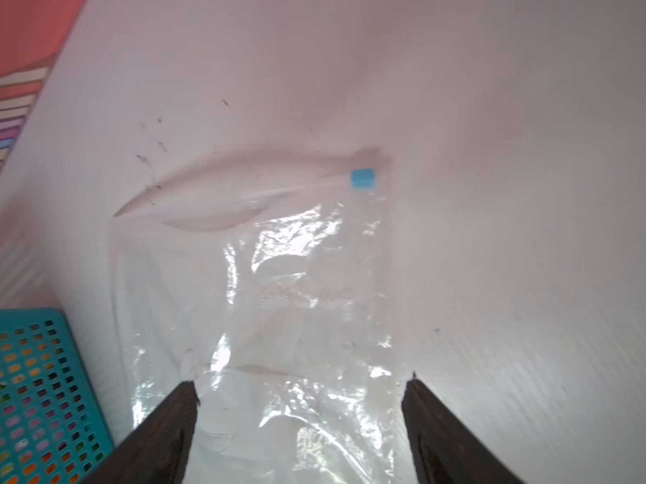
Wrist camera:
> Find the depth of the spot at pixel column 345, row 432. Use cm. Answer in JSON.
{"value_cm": 20.3}
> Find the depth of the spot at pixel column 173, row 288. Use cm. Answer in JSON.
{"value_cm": 24.0}
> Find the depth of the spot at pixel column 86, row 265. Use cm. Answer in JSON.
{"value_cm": 27.9}
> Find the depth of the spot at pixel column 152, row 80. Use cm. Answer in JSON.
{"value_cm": 22.6}
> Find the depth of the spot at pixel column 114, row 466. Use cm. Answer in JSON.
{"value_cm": 5.8}
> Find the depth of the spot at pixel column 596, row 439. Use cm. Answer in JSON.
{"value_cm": 15.9}
